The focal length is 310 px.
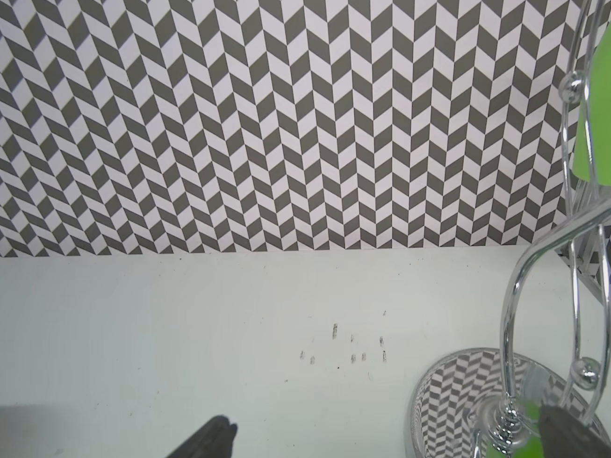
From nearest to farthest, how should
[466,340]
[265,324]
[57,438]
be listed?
[57,438], [466,340], [265,324]

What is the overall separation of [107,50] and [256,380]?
1.415 feet

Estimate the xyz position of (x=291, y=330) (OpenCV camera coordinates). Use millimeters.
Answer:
(-14, 116, 386)

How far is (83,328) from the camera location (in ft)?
1.34

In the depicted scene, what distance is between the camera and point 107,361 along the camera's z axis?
1.182ft

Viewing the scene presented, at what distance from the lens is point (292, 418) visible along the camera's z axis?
0.29 meters

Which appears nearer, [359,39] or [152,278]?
[359,39]

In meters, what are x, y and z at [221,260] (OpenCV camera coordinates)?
(-0.128, 0.047, 0.524)

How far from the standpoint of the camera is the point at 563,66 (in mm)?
383

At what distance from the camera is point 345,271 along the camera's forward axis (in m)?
0.48

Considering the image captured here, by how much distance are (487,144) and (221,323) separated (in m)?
0.44

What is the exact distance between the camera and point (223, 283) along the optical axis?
473 mm

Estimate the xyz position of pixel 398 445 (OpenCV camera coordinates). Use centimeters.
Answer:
(7.9, 17.1, 25.3)

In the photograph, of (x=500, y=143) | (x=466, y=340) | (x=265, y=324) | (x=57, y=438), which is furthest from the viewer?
(x=500, y=143)

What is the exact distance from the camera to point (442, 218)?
50.3 cm

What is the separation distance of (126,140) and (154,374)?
329 millimetres

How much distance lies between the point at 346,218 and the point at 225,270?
0.21 m

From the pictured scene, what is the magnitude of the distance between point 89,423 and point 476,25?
1.885 ft

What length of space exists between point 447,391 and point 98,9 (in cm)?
56.9

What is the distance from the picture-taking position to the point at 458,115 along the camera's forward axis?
0.43m

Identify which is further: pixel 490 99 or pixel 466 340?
pixel 490 99

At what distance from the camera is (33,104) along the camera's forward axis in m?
0.50

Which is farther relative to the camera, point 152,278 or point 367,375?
point 152,278
